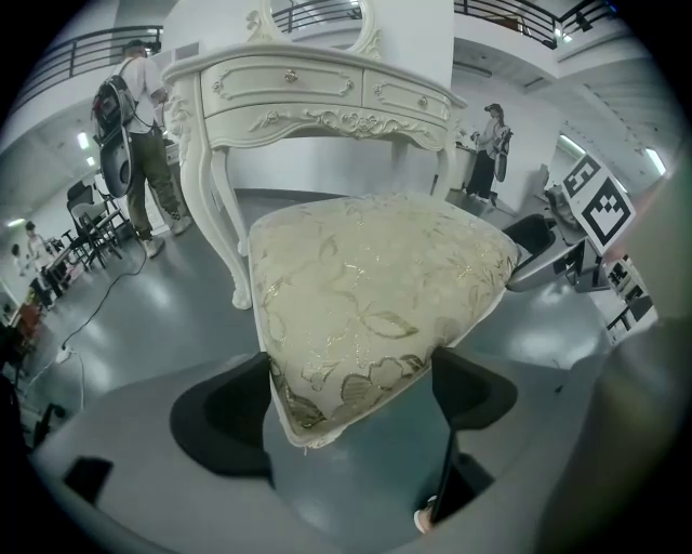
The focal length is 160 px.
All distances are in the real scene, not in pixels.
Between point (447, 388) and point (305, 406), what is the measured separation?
0.267 ft

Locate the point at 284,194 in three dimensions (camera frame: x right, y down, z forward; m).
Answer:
(-0.623, -0.796, 1.489)

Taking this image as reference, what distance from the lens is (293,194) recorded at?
4.788 ft

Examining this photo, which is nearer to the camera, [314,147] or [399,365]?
[399,365]

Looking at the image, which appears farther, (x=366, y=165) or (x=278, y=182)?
(x=278, y=182)

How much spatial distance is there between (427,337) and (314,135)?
1.729 ft

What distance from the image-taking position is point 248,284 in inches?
21.40

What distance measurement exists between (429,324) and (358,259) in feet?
0.228

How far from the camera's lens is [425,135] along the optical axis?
0.442 m

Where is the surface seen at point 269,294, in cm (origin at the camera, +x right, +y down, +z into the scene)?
(-5.4, 1.5, 10.8)

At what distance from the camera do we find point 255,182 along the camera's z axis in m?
1.490

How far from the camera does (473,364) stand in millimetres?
64

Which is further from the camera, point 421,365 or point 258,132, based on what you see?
point 258,132

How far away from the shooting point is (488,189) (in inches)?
82.14

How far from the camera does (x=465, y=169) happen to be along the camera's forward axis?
2.215 metres

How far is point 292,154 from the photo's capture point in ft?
3.943

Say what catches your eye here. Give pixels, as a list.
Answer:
- dressing table [314,92]
